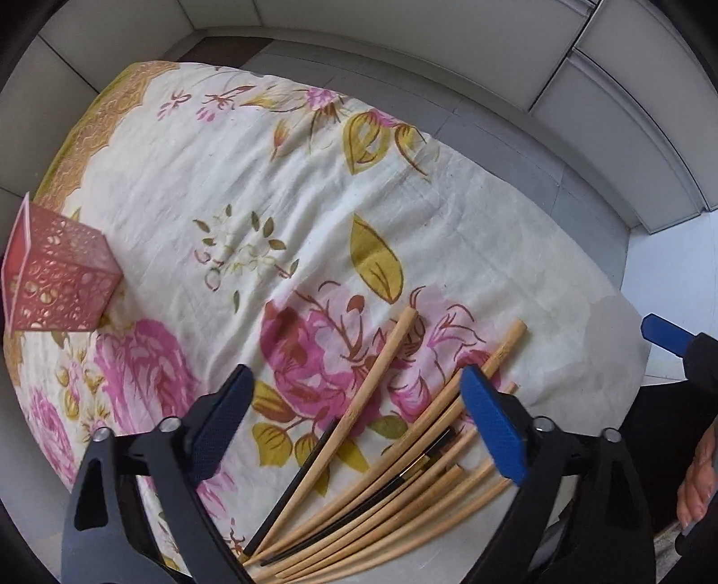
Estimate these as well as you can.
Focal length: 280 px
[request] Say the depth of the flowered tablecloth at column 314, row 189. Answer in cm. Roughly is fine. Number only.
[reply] 16
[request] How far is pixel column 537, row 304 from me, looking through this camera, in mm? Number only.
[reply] 145
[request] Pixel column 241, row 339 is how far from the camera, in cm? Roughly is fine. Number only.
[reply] 15
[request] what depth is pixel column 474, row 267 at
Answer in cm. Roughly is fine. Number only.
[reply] 15
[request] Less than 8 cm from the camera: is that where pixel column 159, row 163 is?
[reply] No
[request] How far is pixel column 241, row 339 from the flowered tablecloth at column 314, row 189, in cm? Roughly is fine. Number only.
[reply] 10
